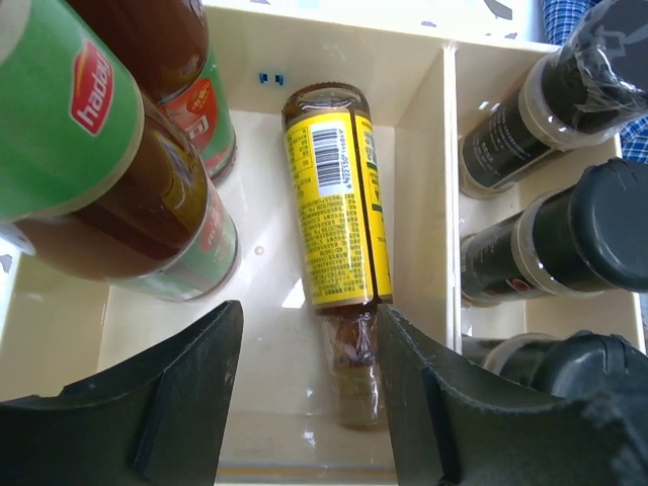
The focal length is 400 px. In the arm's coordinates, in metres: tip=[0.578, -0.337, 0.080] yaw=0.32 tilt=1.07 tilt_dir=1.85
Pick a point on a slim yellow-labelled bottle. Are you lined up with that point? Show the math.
Slim yellow-labelled bottle: at (327, 118)
Where the gripper would land if lowered straight down: (304, 318)
Offset right in the picture ≈ 0.007 m
Offset up in the picture ≈ 0.086 m
Picture right, in the arm's axes = (cos(yaw), sin(yaw)) = (cos(0.32), sin(0.32)) = (0.949, 0.315)
Picture up, in the arm's axes = (-sin(yaw), cos(yaw)) = (-0.315, 0.949)
Move = offset right × picture right + offset up × picture up = 0.007 × (0.949, 0.315) + 0.086 × (-0.315, 0.949) = (-0.020, 0.084) m
Goal = tip + move = (0.578, -0.337) + (-0.020, 0.084) = (0.558, -0.253) m
Distance to move = √((-0.020)² + 0.084²) = 0.086 m
Lined up (within 0.02 m)? 0.086 ≥ 0.02, so no
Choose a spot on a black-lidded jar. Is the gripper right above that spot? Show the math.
Black-lidded jar: at (581, 93)
Where the gripper would land if lowered straight down: (304, 318)
Offset right in the picture ≈ 0.091 m
Offset up in the picture ≈ 0.071 m
Picture right, in the arm's axes = (cos(yaw), sin(yaw)) = (cos(0.32), sin(0.32)) = (0.949, 0.315)
Picture up, in the arm's axes = (-sin(yaw), cos(yaw)) = (-0.315, 0.949)
Move = offset right × picture right + offset up × picture up = 0.091 × (0.949, 0.315) + 0.071 × (-0.315, 0.949) = (0.064, 0.096) m
Goal = tip + move = (0.578, -0.337) + (0.064, 0.096) = (0.642, -0.241) m
Distance to move = √(0.064² + 0.096²) = 0.115 m
Lined up (within 0.02 m)? 0.115 ≥ 0.02, so no
